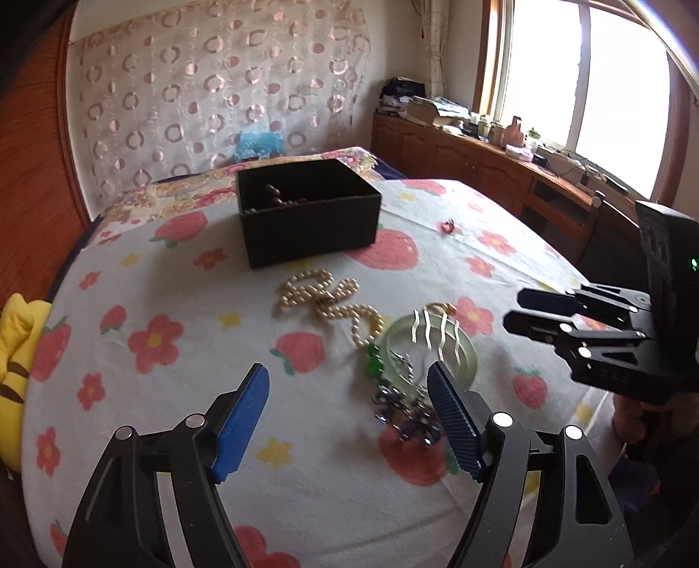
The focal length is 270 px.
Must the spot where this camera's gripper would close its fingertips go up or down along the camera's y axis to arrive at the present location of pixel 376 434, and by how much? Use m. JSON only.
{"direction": "down", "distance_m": 0.044}

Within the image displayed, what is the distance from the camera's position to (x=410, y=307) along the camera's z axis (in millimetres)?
213

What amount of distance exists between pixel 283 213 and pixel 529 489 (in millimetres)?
269

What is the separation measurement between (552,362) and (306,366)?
20.2cm

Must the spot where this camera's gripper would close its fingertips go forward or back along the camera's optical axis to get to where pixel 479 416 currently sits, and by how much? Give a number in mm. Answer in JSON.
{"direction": "back", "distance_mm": 58}

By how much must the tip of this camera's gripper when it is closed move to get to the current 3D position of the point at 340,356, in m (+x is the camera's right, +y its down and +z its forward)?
(-0.005, 0.004, 0.045)

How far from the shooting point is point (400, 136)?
1743 millimetres

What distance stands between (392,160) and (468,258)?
1.972 m

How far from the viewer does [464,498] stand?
10.9 centimetres

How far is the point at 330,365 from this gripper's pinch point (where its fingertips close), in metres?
0.043

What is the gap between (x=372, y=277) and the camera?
0.773ft

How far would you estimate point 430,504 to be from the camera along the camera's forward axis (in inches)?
4.26

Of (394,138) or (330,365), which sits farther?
(394,138)

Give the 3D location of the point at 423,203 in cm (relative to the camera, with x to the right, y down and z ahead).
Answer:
(10.7, -13.6, 36.2)

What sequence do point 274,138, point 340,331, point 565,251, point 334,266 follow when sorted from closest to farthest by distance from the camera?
point 340,331, point 334,266, point 565,251, point 274,138

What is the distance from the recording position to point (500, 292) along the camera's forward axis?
0.770 feet

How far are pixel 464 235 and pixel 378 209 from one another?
5.22 inches

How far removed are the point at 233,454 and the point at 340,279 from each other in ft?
0.578

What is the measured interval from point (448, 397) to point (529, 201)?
1.374m

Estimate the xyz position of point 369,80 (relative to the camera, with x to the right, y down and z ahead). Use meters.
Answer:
(0.165, -1.783, 1.671)

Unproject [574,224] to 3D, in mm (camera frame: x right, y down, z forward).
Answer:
(1011, -327, 854)

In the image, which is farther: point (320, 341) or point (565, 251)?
point (565, 251)

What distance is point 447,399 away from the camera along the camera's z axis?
0.089 metres

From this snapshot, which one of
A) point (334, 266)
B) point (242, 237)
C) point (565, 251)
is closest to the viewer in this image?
point (334, 266)

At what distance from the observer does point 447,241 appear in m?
0.290

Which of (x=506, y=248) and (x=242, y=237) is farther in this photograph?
(x=506, y=248)

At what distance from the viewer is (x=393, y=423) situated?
0.446 ft
